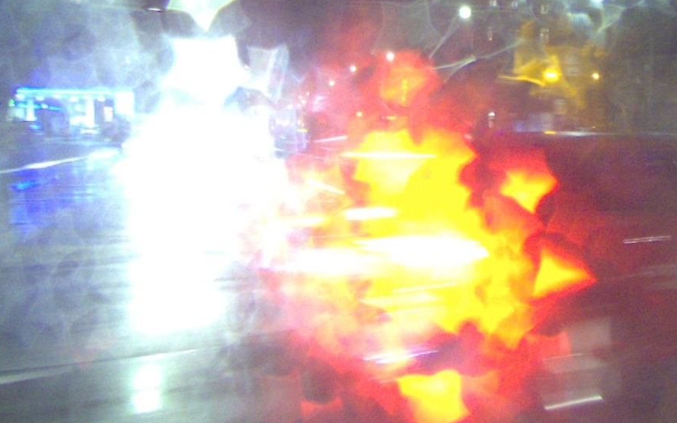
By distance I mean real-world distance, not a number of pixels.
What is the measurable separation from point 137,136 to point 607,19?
21098 mm

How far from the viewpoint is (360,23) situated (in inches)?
233

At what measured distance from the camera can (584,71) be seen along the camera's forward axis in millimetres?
29002

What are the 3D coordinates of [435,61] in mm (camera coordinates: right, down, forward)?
(771, -1143, 5999)

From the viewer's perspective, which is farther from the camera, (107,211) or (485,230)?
(107,211)

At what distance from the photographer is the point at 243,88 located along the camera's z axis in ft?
75.7

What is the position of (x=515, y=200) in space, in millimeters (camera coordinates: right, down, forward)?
(896, -60, 3890)

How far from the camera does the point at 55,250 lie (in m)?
9.48

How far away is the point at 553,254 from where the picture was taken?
12.8 ft

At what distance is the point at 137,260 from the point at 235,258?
3.55 feet

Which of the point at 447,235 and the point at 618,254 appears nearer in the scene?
the point at 447,235

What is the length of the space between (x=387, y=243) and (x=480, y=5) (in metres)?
26.9

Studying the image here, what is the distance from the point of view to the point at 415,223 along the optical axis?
12.0 feet

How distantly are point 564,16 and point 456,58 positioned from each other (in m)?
24.7

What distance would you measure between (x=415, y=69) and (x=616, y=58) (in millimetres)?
24739

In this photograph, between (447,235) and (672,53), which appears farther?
(672,53)

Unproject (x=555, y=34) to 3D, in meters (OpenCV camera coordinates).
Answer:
(8.36, -6.52, 29.08)

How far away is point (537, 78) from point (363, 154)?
2663 cm

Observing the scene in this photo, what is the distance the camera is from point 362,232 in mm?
3785

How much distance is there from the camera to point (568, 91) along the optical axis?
29166 millimetres

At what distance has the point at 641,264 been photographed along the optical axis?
4.25 metres

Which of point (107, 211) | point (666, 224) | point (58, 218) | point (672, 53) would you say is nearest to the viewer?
point (666, 224)

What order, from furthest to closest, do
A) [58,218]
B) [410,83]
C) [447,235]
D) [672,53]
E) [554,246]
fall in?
1. [672,53]
2. [58,218]
3. [410,83]
4. [554,246]
5. [447,235]
